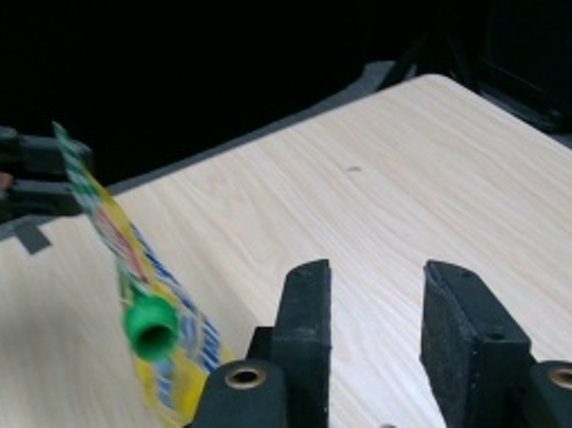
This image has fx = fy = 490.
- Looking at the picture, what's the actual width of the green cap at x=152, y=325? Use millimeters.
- 18 mm
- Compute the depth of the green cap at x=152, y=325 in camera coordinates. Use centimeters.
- 18.0 cm
